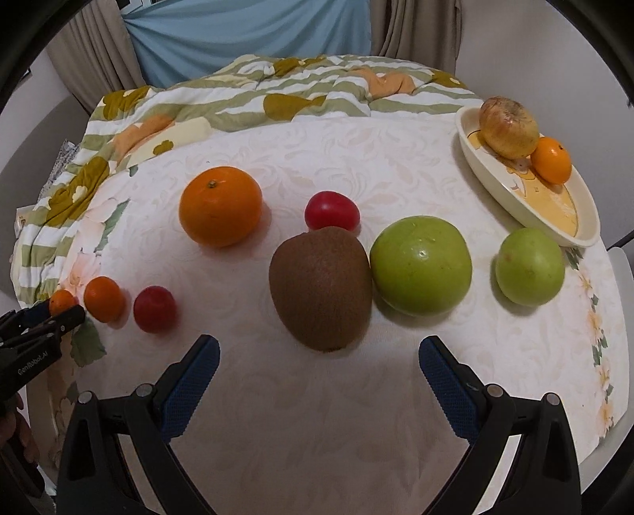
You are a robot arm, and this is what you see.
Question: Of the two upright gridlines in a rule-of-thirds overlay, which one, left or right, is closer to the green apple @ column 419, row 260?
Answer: right

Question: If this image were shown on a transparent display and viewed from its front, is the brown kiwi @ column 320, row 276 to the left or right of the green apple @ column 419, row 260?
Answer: left

